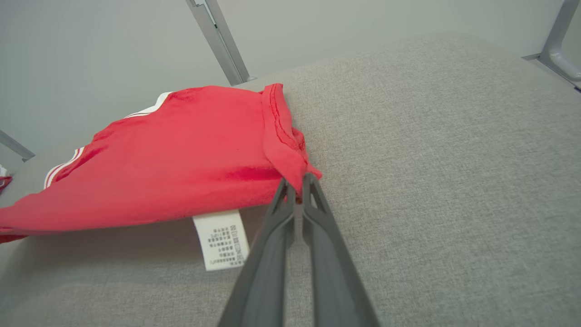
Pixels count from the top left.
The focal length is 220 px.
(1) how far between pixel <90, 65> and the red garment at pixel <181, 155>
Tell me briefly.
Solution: About 0.760 m, straight-line.
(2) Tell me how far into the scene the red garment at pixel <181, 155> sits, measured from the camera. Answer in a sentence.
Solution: It's 0.223 m away.
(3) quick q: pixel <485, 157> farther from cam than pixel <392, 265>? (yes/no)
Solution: yes
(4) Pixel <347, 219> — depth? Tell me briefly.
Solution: Approximately 0.179 m.
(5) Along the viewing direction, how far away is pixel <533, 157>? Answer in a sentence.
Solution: It's 0.172 m away.
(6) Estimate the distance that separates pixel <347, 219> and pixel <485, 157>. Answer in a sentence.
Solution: They're about 0.127 m apart.
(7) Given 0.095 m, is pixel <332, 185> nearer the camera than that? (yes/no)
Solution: no
